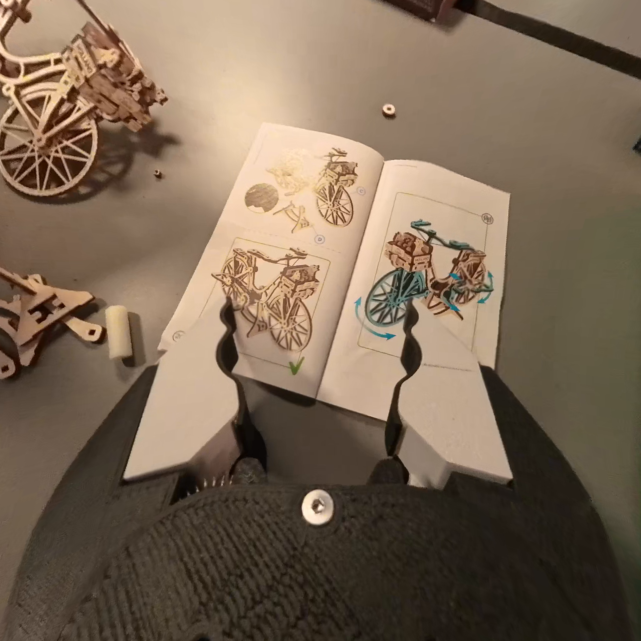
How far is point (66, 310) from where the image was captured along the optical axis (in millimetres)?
142

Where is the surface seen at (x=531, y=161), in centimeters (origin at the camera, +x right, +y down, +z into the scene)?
(15.0, -11.3, 19.1)

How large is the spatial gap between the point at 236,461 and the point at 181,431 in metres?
0.02

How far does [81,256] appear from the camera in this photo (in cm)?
15.7

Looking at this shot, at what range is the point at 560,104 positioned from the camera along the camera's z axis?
208 millimetres

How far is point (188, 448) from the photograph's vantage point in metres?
0.06

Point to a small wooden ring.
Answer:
(388, 110)

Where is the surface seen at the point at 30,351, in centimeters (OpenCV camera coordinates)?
(-14.9, 1.6, 13.8)

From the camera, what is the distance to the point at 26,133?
6.76 inches

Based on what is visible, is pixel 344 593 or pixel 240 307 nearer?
pixel 344 593

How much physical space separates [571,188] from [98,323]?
1.019 ft

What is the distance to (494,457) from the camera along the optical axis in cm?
6.2

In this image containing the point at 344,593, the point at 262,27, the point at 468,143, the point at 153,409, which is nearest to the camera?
the point at 344,593

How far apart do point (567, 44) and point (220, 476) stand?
0.40 m

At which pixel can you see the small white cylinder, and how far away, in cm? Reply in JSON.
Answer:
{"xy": [119, 333], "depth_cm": 13.8}

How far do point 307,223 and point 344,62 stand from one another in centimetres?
15.4

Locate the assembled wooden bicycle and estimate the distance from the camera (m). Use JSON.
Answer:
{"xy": [52, 121], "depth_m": 0.166}

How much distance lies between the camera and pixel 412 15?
0.23m

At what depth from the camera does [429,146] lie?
19.2 centimetres

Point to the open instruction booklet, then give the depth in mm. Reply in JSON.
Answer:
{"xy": [312, 208], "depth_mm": 169}

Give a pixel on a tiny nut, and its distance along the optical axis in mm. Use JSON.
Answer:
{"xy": [158, 172], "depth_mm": 173}

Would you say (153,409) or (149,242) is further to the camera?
(149,242)
